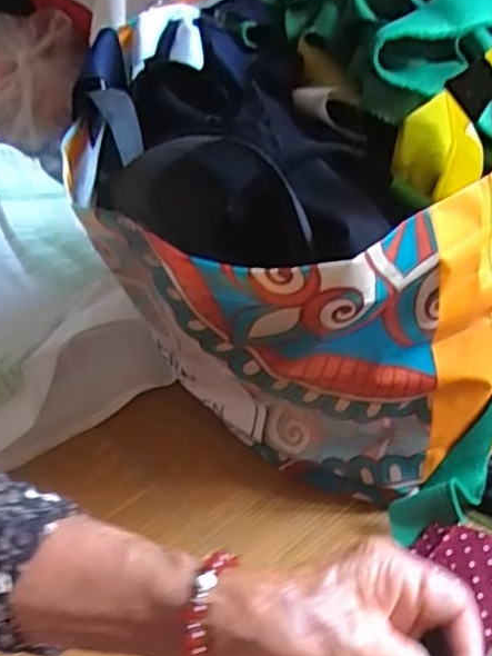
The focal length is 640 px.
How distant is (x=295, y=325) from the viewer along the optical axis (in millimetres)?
346

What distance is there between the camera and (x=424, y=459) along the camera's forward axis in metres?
0.436

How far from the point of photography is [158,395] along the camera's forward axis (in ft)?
1.921

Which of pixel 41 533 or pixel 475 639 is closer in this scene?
pixel 475 639

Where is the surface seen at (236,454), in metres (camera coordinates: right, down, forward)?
(-0.008, 0.106, 0.532)

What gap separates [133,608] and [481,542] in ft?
0.853

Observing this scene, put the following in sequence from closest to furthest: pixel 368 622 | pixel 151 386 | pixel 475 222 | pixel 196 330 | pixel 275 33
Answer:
pixel 368 622 < pixel 475 222 < pixel 196 330 < pixel 275 33 < pixel 151 386

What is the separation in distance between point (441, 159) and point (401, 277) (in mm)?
83

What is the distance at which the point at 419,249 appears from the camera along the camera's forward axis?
1.104 ft

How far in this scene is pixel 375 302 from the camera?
1.124 feet

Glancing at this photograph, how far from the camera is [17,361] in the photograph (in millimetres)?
604

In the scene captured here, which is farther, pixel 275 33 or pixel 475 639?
pixel 275 33

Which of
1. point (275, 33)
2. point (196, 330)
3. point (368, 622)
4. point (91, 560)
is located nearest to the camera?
point (368, 622)

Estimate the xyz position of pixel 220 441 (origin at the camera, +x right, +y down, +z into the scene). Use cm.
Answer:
(-2.1, 9.8, 54.3)

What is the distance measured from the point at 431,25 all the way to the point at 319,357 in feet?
0.622

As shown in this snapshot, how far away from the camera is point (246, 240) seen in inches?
14.72

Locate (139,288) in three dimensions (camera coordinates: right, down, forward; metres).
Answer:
(-0.062, -0.020, 0.410)

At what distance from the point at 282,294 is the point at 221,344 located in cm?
7.4

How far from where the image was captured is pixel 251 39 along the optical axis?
19.14 inches

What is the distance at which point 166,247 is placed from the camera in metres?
0.339

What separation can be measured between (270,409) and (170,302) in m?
0.132

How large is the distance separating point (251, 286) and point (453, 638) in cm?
18.9

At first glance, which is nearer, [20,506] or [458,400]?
[20,506]
